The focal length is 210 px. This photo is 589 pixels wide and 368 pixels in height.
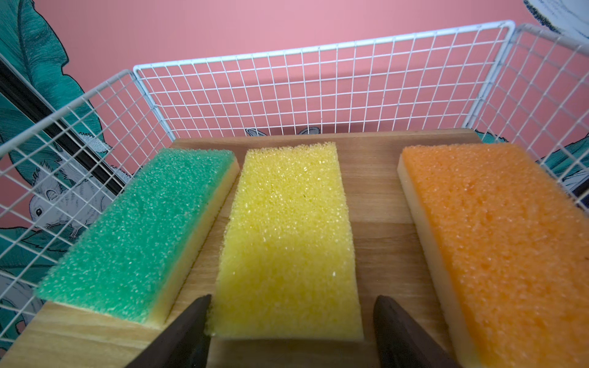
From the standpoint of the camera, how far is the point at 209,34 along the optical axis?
13.72 inches

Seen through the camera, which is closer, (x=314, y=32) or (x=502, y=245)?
(x=502, y=245)

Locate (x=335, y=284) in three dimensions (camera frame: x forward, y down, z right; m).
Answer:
(0.089, 0.038, 0.019)

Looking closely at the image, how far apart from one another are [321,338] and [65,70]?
2.071 feet

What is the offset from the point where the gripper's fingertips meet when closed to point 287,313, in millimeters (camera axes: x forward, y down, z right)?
(-10, -3, -1)

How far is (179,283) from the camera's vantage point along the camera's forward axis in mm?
118

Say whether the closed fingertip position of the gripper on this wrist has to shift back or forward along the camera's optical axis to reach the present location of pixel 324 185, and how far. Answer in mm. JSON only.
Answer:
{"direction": "forward", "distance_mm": 27}

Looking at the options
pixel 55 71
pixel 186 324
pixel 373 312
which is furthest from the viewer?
pixel 55 71

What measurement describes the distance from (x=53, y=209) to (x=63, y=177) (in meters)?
0.077

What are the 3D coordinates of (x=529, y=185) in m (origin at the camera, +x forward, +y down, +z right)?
(0.109, -0.003, 0.126)

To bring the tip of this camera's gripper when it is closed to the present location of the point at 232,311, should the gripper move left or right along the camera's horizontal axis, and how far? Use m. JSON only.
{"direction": "left", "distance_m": 0.024}

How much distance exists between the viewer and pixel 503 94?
1.187 ft

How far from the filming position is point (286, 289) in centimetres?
8.9

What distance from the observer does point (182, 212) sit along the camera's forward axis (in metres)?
0.130

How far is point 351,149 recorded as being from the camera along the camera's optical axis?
0.178 meters

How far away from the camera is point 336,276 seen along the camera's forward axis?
9.1 cm

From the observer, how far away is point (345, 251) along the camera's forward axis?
0.097 meters

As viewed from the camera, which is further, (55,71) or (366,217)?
(55,71)

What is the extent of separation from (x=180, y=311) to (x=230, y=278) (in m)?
0.045

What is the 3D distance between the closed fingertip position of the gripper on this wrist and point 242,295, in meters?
0.022

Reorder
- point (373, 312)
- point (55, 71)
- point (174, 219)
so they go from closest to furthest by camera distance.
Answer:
point (373, 312) < point (174, 219) < point (55, 71)

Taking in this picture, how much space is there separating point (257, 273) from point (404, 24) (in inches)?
15.60

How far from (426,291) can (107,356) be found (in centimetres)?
16.2

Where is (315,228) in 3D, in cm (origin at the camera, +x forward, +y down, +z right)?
(10.5, 1.8, 1.2)

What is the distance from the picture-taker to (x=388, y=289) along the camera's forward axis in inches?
4.14

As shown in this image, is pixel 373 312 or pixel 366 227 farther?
pixel 366 227

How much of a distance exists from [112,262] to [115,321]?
3.0 centimetres
